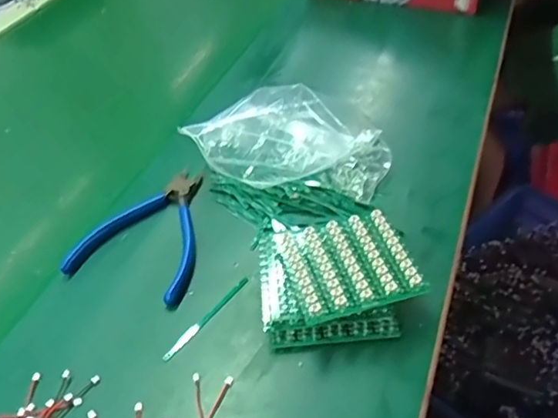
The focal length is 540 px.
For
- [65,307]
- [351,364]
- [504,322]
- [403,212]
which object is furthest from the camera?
[504,322]

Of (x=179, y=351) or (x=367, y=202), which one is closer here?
(x=179, y=351)

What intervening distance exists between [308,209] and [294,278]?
10.1 cm

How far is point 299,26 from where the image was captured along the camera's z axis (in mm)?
689

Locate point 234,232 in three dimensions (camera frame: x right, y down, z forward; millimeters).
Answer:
(-38, 20, 462)

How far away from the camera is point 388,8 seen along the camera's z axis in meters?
0.755

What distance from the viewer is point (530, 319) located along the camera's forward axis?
79.7 cm

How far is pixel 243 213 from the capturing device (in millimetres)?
472

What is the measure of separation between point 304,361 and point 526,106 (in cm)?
86.5

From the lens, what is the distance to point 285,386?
1.172 feet

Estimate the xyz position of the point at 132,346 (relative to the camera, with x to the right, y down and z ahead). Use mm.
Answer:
(-105, 98, 389)

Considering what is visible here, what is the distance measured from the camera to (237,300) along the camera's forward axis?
0.410m

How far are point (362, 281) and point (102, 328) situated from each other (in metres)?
0.193

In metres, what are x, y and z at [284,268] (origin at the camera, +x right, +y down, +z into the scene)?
(0.004, 0.042, 0.387)

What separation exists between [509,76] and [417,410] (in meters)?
0.843

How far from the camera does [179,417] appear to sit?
0.345m

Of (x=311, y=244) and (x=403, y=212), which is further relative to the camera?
(x=403, y=212)

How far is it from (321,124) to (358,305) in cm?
18.5

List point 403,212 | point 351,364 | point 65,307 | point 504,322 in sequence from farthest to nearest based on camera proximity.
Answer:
point 504,322
point 403,212
point 65,307
point 351,364

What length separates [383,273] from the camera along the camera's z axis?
0.372m

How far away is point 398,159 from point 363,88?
14.9 cm

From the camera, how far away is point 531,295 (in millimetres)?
796

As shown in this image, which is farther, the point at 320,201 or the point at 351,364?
the point at 320,201
